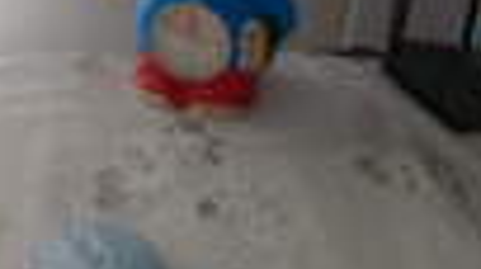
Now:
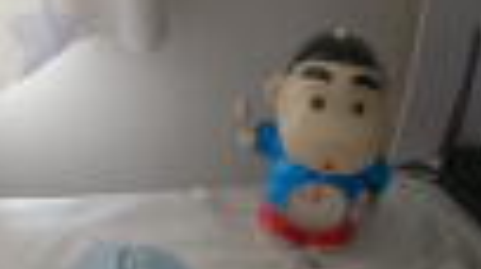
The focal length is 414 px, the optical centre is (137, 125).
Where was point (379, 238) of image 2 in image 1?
[294, 112]
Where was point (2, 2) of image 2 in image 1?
out of view
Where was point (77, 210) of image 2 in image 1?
out of view
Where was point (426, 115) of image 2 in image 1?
[379, 27]
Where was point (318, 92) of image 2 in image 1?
out of view
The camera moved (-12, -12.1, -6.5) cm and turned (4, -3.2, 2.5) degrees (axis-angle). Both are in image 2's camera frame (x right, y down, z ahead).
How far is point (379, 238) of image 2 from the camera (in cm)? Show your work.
Same point in image 1: (294, 112)
Lens distortion: too large to triangulate
Depth ≈ 39.6 cm
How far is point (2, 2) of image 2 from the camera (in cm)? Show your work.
Same point in image 1: out of view, so can't triangulate
Depth ≈ 48.1 cm
